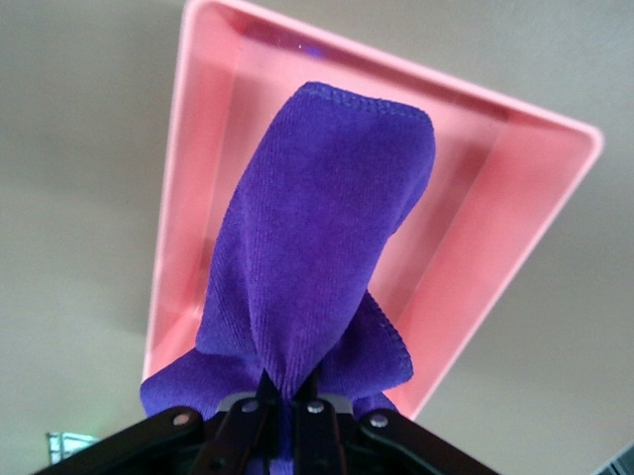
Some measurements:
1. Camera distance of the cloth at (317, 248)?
Approximately 136 millimeters
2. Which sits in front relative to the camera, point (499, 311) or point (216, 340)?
Point (216, 340)
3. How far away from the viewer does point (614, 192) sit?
Approximately 337 millimeters
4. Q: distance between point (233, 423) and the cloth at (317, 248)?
Approximately 61 millimeters
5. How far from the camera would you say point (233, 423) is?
Approximately 109 millimeters
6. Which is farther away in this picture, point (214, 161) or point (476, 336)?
Point (476, 336)
